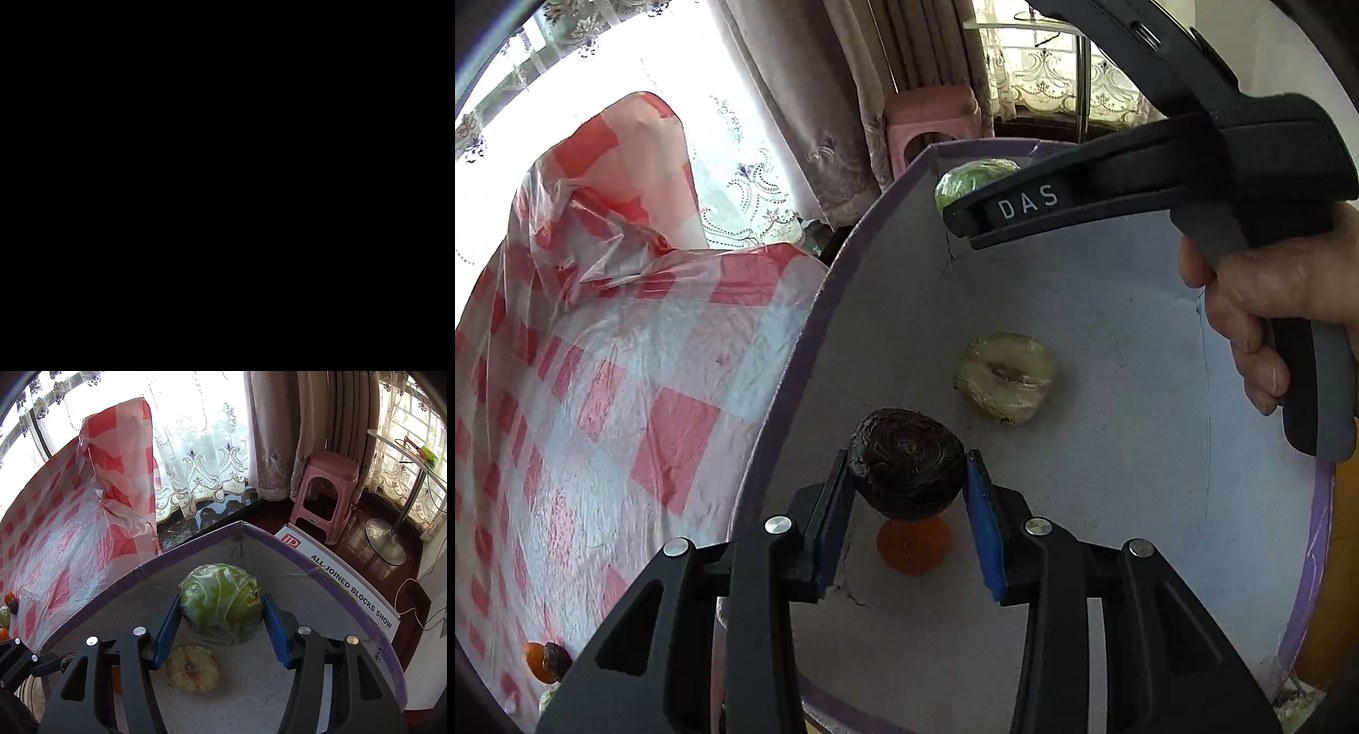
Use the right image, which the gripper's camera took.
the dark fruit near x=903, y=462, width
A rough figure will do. 40 millimeters
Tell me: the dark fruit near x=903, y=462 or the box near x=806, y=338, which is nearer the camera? The dark fruit
